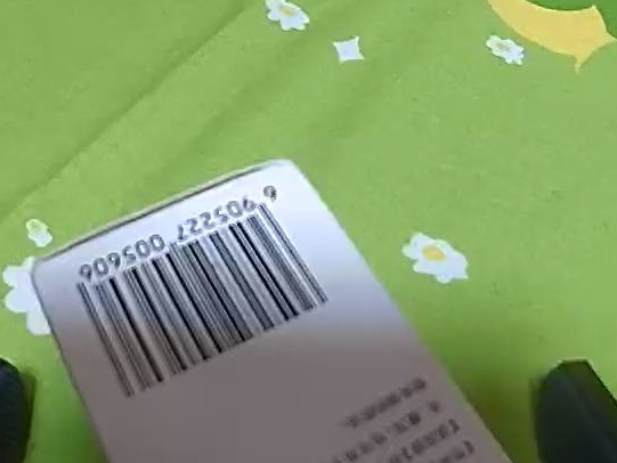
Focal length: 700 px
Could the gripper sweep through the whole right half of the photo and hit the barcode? No
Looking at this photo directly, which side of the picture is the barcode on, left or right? Left
